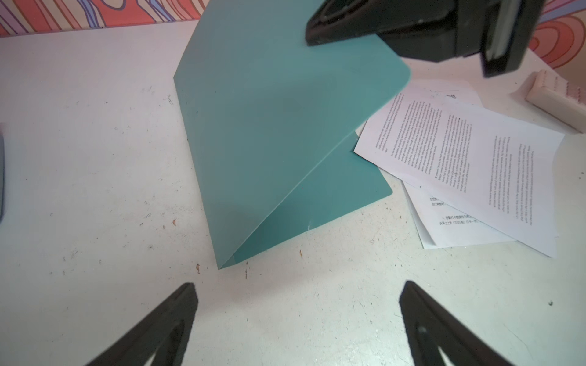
How far does the camera sit from the spot at <193, 139>?
A) 229 cm
B) 29 cm
C) 114 cm
D) 57 cm
Answer:
B)
Compute the depth of the spot at <433, 324> in camera coordinates.
A) 33 cm
B) 7 cm
C) 15 cm
D) 70 cm
Answer:
B)
What's the camera depth reading for the spot at <422, 116>?
A) 37 cm
B) 18 cm
Answer:
A)
How far is the spot at <126, 163> from me, looking through this camera?
A) 51 cm
B) 29 cm
Answer:
B)
What's the range from the camera to the spot at <65, 341>?
A) 14 cm
B) 20 cm
Answer:
B)
Do you think the spot at <381, 170> or the spot at <321, 130> is closer to the camera?
A) the spot at <381, 170>
B) the spot at <321, 130>
Answer:
B)
Quick check: how far is the spot at <193, 139> from the spot at <381, 170>?
A) 28 cm
B) 196 cm
C) 53 cm
D) 102 cm
Answer:
A)
